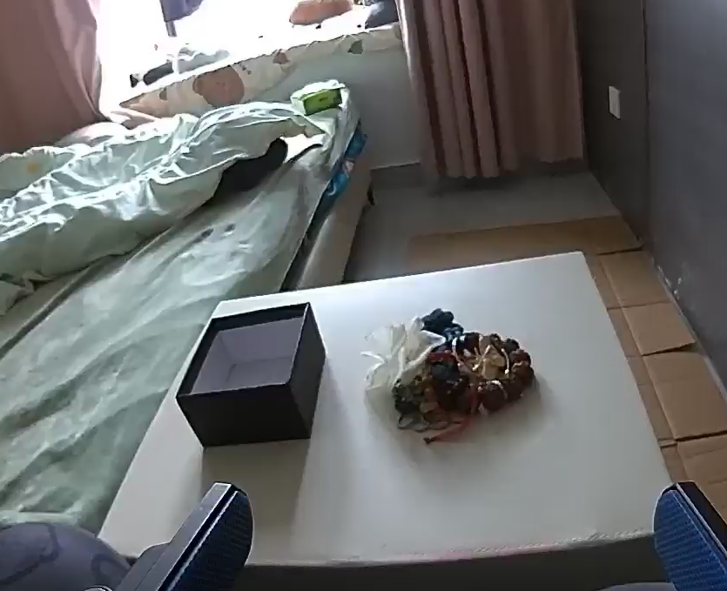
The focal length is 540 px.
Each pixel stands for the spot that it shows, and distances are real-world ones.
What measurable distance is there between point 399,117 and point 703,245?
1287 millimetres

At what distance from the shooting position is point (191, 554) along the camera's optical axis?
86mm

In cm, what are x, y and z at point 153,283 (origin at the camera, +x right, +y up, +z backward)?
(-32.1, 2.3, -77.5)

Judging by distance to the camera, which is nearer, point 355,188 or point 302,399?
point 302,399

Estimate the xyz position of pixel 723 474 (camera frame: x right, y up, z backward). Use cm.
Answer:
(58.7, -29.1, -70.1)

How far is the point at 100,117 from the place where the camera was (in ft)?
6.249

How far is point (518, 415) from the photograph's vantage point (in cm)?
38.4

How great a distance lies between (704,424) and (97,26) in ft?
7.723

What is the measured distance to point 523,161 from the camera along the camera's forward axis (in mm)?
1931

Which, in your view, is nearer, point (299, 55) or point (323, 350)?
point (323, 350)

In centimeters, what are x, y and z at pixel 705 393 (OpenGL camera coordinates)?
(64.7, -18.0, -86.0)

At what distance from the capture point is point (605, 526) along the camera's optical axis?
0.278 m

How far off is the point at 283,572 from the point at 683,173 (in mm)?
1087

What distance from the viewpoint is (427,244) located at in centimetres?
163.5

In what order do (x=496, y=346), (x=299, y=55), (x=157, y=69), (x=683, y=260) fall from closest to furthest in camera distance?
(x=496, y=346) < (x=683, y=260) < (x=299, y=55) < (x=157, y=69)

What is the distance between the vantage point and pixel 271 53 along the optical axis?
187.7 centimetres

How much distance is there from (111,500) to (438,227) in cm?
144.5

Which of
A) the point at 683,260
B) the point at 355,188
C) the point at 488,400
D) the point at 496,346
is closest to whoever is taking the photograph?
the point at 488,400

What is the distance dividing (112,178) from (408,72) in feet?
3.359

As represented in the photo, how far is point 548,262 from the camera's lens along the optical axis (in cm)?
55.6

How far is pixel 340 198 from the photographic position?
143.5 cm

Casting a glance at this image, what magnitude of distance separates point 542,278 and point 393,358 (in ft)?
0.668

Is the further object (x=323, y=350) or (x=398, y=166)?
(x=398, y=166)
